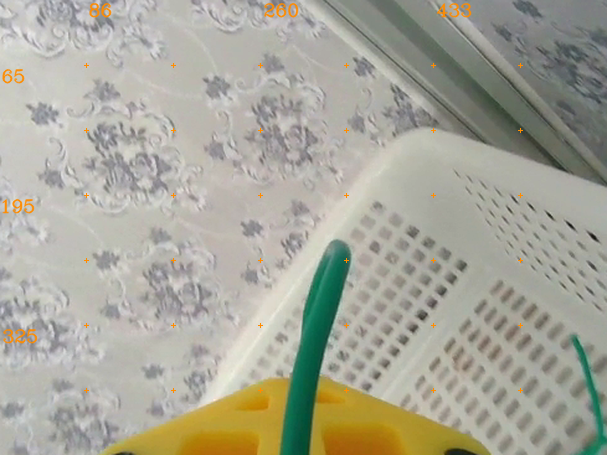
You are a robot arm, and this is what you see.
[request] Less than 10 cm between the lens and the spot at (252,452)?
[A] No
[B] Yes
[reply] B
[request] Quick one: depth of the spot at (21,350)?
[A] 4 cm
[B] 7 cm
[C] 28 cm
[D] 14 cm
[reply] C
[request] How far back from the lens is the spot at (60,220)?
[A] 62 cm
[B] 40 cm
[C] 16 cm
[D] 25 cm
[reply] D
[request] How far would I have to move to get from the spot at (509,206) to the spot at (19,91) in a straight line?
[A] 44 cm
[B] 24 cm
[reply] B
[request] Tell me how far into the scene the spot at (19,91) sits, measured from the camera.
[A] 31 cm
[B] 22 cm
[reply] B
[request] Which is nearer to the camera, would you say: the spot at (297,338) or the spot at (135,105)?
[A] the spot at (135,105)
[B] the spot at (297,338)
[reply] A
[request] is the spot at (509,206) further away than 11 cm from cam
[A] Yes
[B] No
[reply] A
